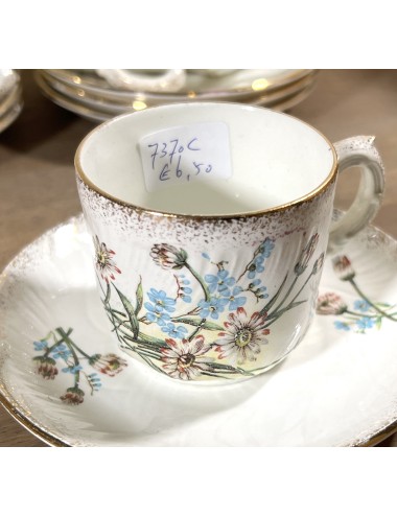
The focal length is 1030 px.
- The cup handle located at (366, 187) or the cup rim located at (204, 216), which one's closer? Reply in plain English.
- The cup rim is the nearer one.
- Quick one: depth of the saucer located at (197, 89)? Reply in plain English.
- Roughly 44.9cm.
- Say which is nearer to the lens: the spot at (59, 208) or the spot at (286, 151). Reply in plain English.
- the spot at (286, 151)
